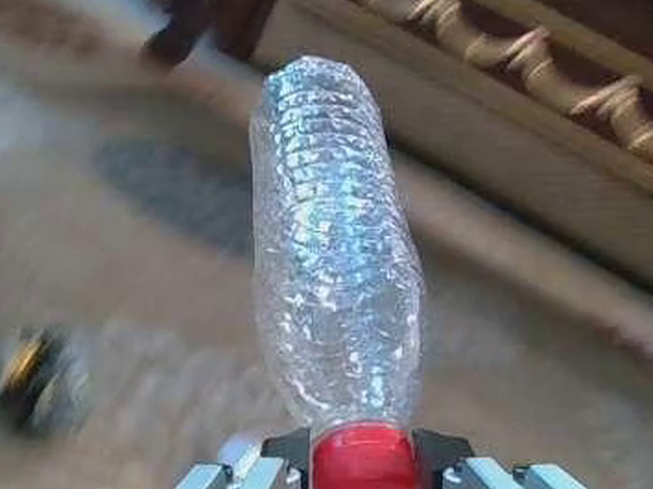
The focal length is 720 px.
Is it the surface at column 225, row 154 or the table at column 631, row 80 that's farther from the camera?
The surface at column 225, row 154.
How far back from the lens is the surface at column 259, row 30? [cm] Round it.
Approx. 214 cm.
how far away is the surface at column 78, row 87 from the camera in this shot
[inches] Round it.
Approx. 48 in.
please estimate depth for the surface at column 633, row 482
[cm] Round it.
Approx. 84 cm.
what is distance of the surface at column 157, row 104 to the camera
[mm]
Approx. 1370 mm.
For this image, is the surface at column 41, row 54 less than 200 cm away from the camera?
Yes.
